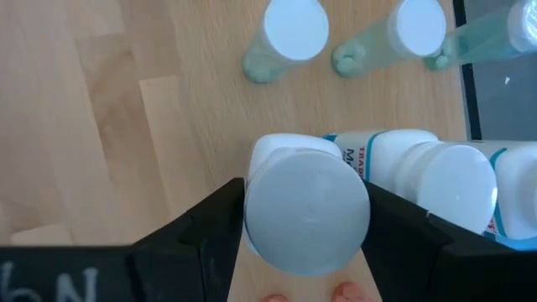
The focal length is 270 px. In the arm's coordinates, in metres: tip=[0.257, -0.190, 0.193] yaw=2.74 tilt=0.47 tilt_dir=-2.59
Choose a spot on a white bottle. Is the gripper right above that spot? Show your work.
White bottle: at (306, 220)
Going straight down, the gripper lands at: (295, 197)
Offset right in the image ≈ -0.008 m, after correcting for the viewing angle (in raw pixels, the point is right of the landing spot)
Offset up in the image ≈ -0.002 m
Image right, in the arm's axes = (cos(yaw), sin(yaw)) = (cos(2.74), sin(2.74)) = (-0.920, 0.391)
Image up, in the arm's axes = (-sin(yaw), cos(yaw)) = (-0.391, -0.920)
Move = offset right · image right + offset up · image up = -0.008 · (-0.920, 0.391) + (-0.002) · (-0.391, -0.920) = (0.008, -0.001) m
New position = tip + move = (0.257, -0.190) + (0.008, -0.001) = (0.265, -0.191) m
Distance to move = √(0.008² + (-0.001)²) = 0.008 m
Lined up (within 0.02 m)? 0.008 < 0.02, so yes
